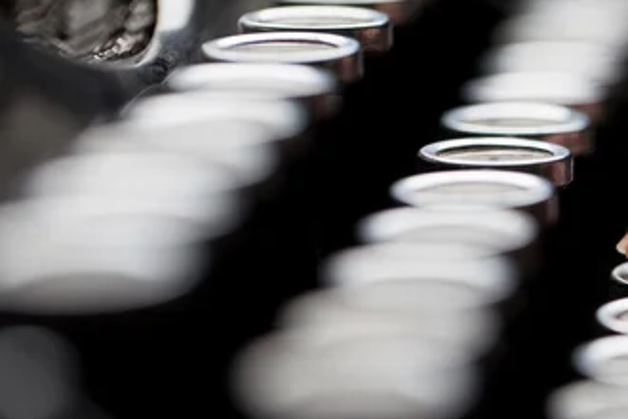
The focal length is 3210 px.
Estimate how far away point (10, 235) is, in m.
0.188
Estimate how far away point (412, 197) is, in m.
0.229
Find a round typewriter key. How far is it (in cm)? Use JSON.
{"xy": [353, 385], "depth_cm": 18.5}
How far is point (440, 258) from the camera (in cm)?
21.3
